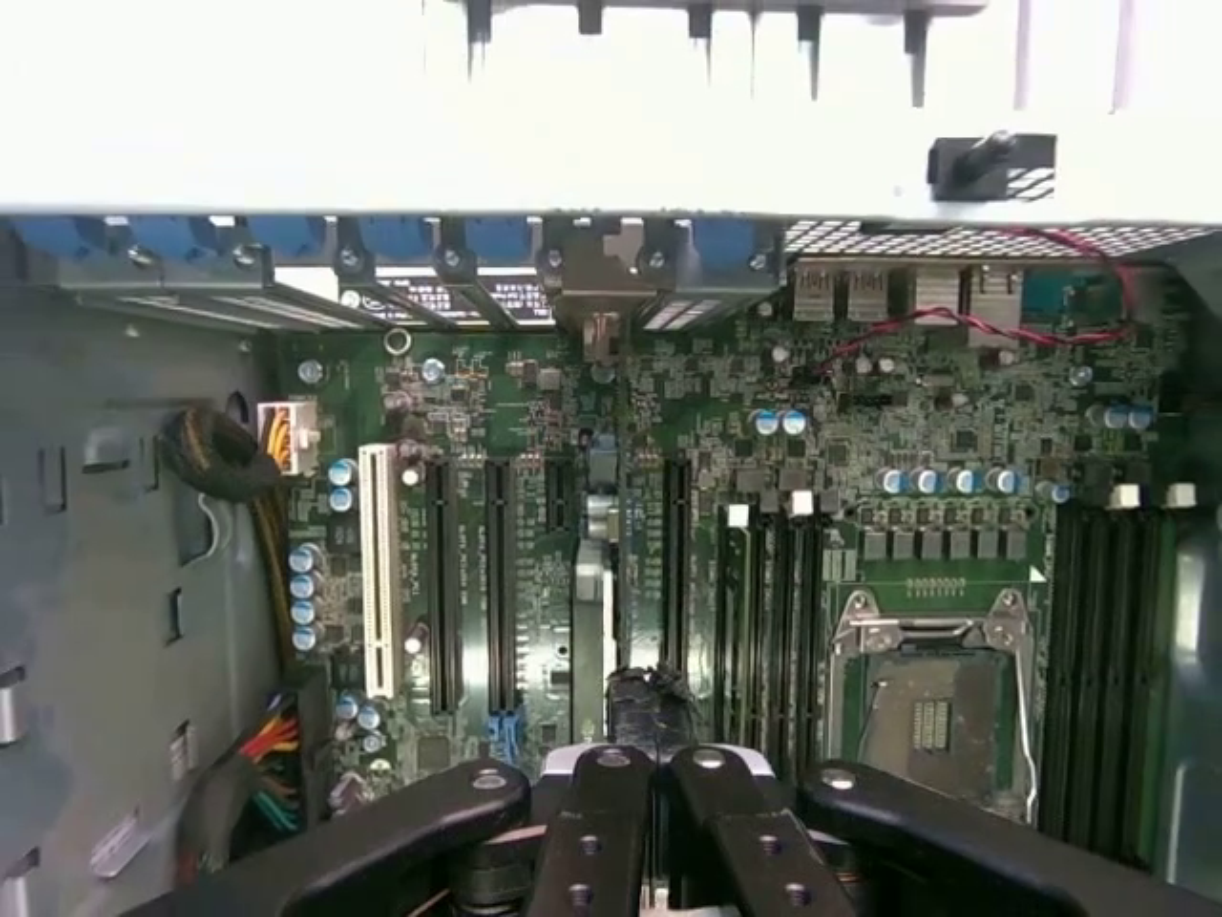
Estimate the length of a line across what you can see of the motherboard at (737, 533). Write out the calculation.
Physical span ≈ 27.4 cm
Edges: (291, 515), (1056, 547)
Span in pixels = √((1056 − 291)² + (547 − 515)²) = 766 px
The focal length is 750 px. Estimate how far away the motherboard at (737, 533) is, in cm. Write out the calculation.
Depth = focal length × physical span / span in pixels = 750 × 27.4 / 766 = 26.8 cm
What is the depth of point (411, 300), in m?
0.188
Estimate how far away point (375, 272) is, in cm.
15.0
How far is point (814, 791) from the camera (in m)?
0.098
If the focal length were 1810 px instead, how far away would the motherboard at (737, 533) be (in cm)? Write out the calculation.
Depth = focal length × physical span / span in pixels = 1810 × 27.4 / 766 = 64.7 cm
